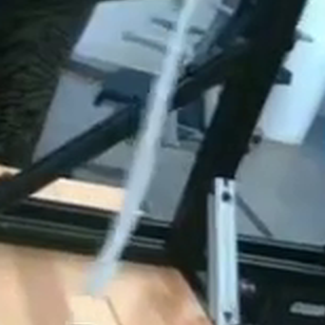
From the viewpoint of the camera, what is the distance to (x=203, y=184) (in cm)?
68.3

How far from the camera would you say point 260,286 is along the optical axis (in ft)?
2.453

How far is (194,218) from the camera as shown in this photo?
2.265 feet

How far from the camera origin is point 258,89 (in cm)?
65.1

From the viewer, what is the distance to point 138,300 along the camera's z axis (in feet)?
2.045

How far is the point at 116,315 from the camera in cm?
58.6

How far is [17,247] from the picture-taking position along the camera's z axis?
0.636 metres

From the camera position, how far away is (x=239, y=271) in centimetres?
73.5

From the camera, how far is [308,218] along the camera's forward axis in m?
3.486
